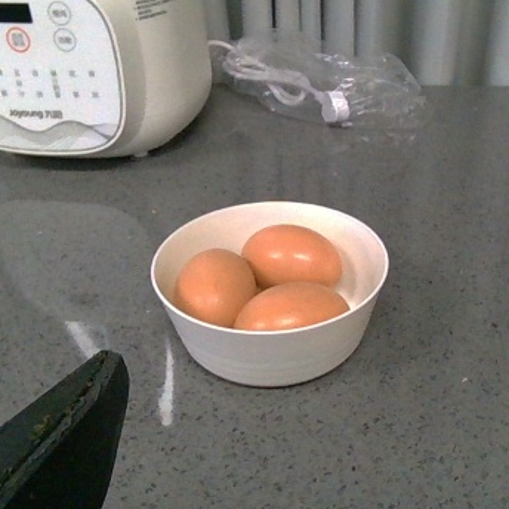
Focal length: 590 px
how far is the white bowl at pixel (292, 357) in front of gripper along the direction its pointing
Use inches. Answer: 4.9 inches
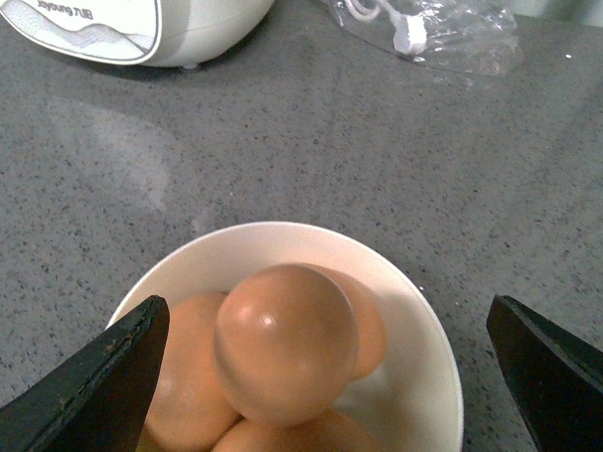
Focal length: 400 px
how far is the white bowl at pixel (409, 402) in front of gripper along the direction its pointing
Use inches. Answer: 0.4 inches
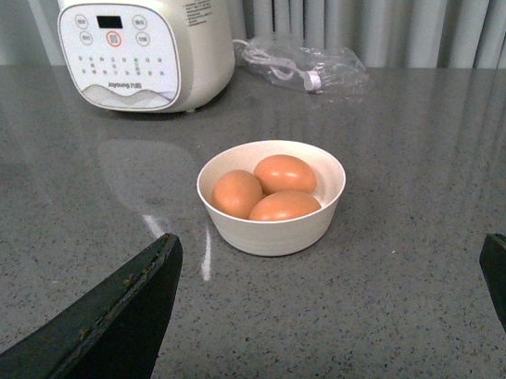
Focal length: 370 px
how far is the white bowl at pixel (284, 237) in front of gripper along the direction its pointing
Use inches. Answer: 4.9 inches
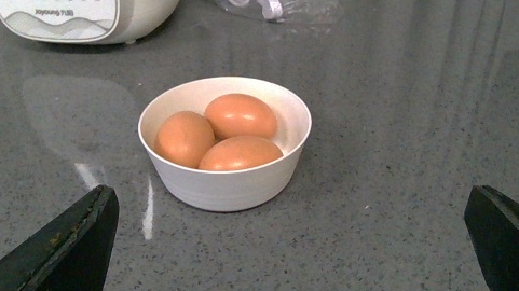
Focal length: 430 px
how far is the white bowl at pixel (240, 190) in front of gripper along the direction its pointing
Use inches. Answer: 4.8 inches
